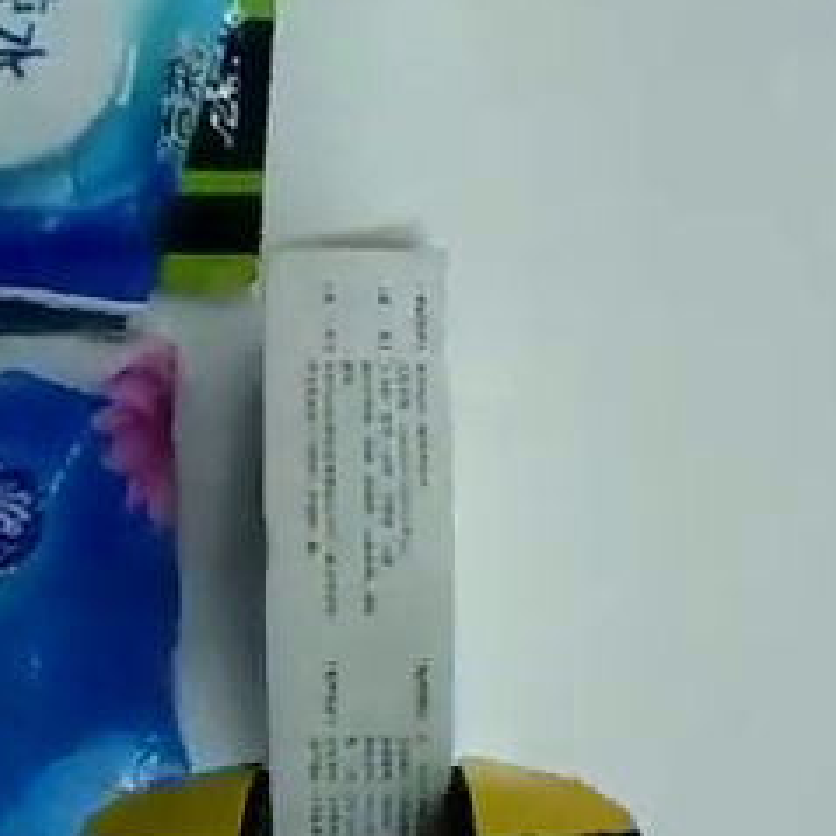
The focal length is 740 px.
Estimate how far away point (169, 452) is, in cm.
13.0
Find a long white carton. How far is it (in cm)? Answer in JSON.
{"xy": [358, 564], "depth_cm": 10.8}
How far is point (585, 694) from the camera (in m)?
0.172
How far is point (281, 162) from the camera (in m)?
0.169
